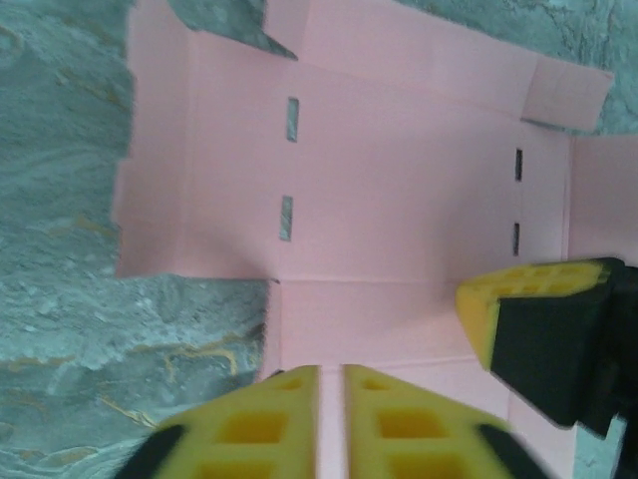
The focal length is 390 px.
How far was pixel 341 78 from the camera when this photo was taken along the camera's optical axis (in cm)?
19.0

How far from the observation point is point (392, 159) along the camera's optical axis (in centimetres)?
20.1

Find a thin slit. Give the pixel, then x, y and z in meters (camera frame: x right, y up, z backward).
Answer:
(286, 219), at (-0.017, 0.010, -0.178)

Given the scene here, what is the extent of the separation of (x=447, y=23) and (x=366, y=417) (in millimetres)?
223

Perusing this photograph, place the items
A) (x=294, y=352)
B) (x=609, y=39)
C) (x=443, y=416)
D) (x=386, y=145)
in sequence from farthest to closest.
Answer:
(x=609, y=39) → (x=386, y=145) → (x=294, y=352) → (x=443, y=416)

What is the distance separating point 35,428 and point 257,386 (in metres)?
0.12

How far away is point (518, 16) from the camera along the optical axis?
0.24 meters

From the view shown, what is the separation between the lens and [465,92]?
22.2cm

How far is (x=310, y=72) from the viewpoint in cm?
18.3

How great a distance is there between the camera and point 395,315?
201mm

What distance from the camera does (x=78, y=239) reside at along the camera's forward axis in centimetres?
14.4

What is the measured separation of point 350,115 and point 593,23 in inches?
8.40

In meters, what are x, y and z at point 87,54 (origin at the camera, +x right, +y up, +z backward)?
(-0.089, 0.070, -0.146)

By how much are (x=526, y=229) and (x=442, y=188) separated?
7.0cm

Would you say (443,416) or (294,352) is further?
(294,352)

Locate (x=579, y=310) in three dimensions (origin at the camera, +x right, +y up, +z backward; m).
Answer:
(0.090, -0.025, -0.136)

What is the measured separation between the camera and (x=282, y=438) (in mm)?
63

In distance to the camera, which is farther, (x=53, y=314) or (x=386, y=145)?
(x=386, y=145)
